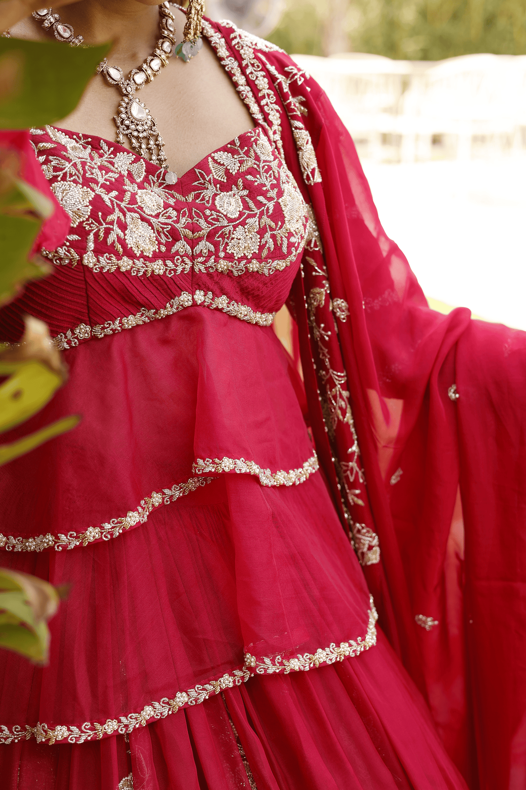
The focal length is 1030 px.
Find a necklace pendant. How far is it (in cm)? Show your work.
Pixel: (139, 130)
Edge pixels: (121, 100), (162, 167)
Size in the image = sqrt((162 - 121)^2 + (167 - 100)^2) = 79 px
Physical size: about 8.0 cm
Distance = focal length * physical size / size in the image = 1030 * 8.0 / 79 = 104.3 cm
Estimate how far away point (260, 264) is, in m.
1.03
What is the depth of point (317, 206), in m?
1.16
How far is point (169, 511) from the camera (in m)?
1.00
